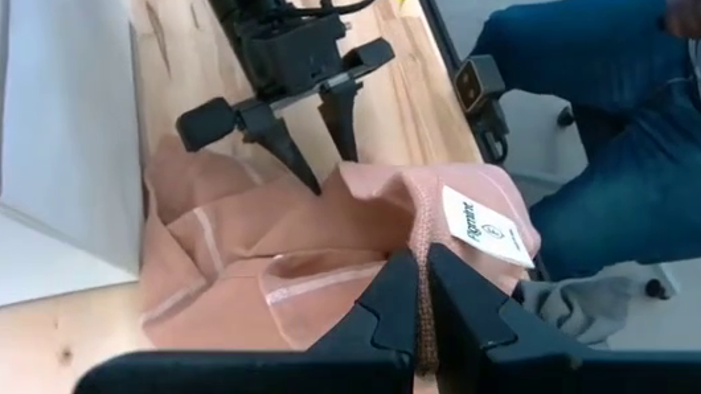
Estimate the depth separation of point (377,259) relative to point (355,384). Point (377,259) sits 0.340 metres further back.
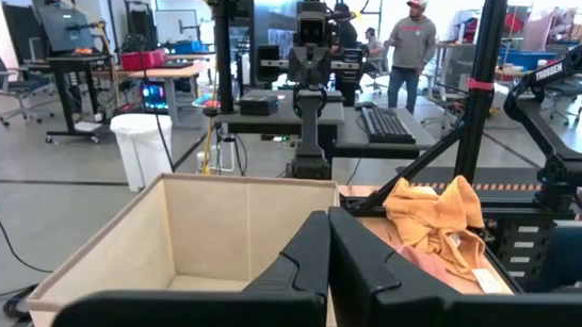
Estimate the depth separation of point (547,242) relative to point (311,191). Point (547,242) sits 0.312 metres further back.
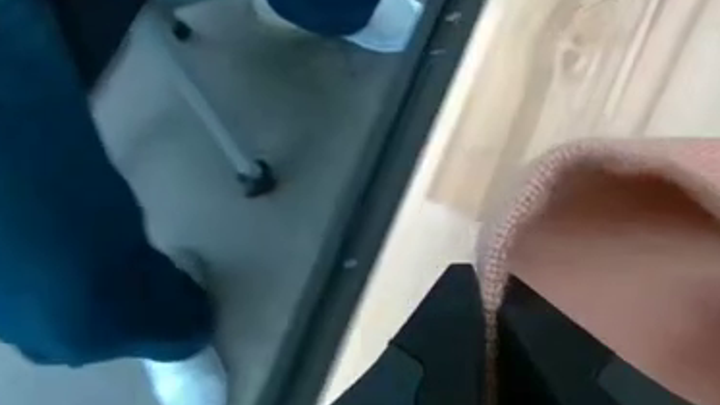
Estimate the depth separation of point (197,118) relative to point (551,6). Point (197,118) sits 0.974 metres further back.
